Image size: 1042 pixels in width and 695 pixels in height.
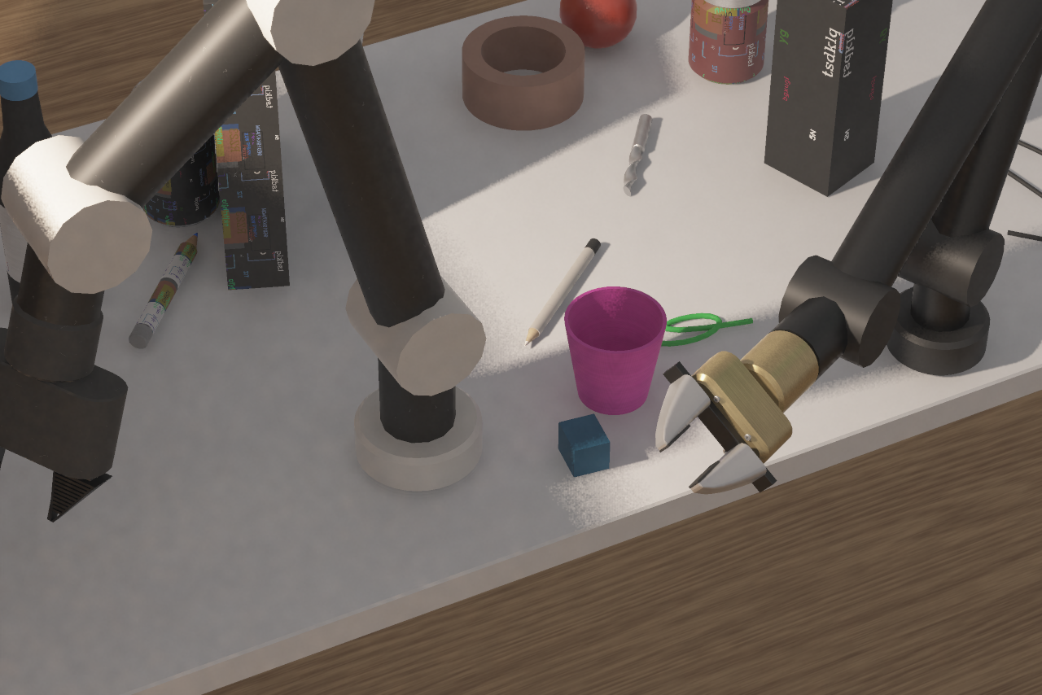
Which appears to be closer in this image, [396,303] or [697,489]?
[697,489]

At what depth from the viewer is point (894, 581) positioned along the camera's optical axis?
2844mm

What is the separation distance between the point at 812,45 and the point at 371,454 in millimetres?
530

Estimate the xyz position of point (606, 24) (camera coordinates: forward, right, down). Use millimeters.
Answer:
(2481, 78, -294)

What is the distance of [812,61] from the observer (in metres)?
2.286

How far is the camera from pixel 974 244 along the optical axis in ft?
6.936

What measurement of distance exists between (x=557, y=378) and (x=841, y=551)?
78.5cm

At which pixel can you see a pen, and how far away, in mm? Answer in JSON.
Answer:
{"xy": [562, 290], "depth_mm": 2247}

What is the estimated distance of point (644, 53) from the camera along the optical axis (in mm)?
2517

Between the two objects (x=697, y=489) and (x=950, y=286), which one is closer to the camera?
(x=697, y=489)

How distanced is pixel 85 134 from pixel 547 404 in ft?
1.766

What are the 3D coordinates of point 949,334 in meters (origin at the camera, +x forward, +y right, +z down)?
(2.170, 0.341, -0.011)

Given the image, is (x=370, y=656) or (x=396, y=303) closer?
(x=396, y=303)

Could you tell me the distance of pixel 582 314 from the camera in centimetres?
214.7

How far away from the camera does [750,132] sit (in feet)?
7.963

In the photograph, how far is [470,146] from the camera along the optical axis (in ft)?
7.906

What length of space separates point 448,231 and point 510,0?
4.506 ft

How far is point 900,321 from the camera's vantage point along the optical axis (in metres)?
2.182
